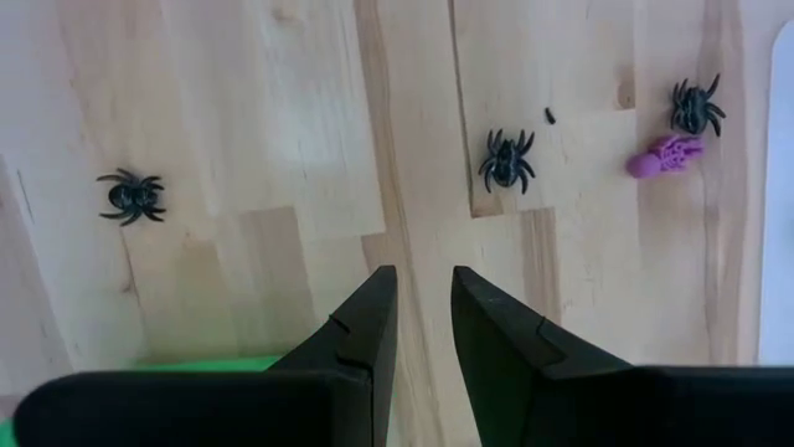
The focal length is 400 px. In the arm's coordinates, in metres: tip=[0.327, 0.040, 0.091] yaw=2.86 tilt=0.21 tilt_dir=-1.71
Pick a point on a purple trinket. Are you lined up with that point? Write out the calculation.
Purple trinket: pixel (665, 154)
Where the gripper would land: (418, 228)
Error right in the picture ~ 0.118 m
Error up in the picture ~ 0.037 m
Picture right, in the arm's axes = (cos(yaw), sin(yaw)) = (cos(2.86), sin(2.86)) = (-0.961, 0.278)
Picture up, in the arm's axes = (-sin(yaw), cos(yaw)) = (-0.278, -0.961)
Move = error right * picture right + error up * picture up = 0.118 * (-0.961, 0.278) + 0.037 * (-0.278, -0.961) = (-0.124, -0.003) m
Goal = tip + move = (0.327, 0.040) + (-0.124, -0.003) = (0.203, 0.037) m
Length of the move = sqrt((-0.124)**2 + (-0.003)**2) = 0.124 m
Lined up (within 0.02 m)? 0.124 >= 0.02, so no
